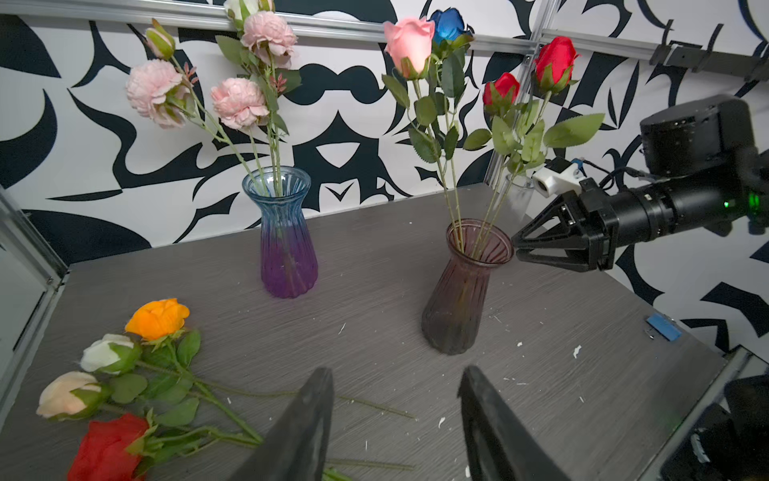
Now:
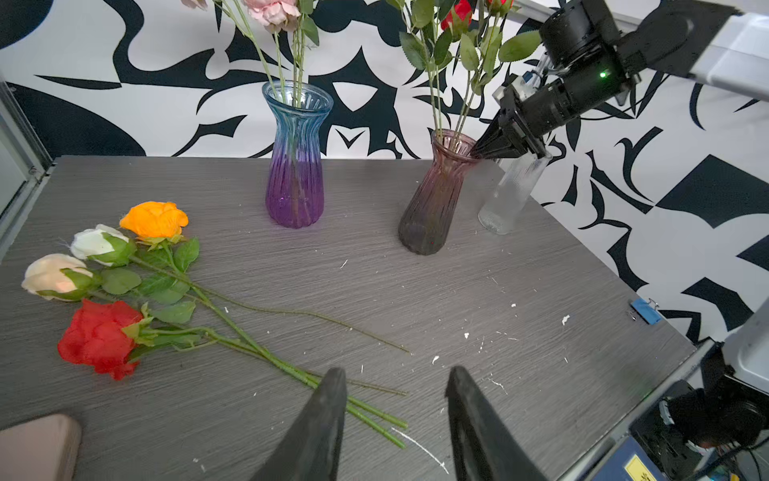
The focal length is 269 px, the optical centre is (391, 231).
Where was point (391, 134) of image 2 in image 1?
[379, 180]
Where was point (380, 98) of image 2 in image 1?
[363, 151]
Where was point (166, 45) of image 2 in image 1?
[157, 149]
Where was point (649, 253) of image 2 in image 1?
[661, 263]
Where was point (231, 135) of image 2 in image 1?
[227, 212]
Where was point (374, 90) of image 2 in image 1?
[356, 145]
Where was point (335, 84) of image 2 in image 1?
[318, 148]
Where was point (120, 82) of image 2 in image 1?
[121, 188]
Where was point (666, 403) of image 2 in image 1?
[698, 437]
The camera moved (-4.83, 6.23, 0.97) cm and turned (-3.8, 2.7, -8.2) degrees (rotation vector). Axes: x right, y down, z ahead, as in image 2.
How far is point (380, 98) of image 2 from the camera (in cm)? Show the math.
Same point in image 1: (363, 151)
Lens distortion: small, but non-square pixels can throw off triangulation
Estimated depth ≈ 71.2 cm
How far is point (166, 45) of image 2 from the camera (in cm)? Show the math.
Same point in image 1: (157, 149)
Lens distortion: small, but non-square pixels can throw off triangulation
Estimated depth ≈ 48.2 cm
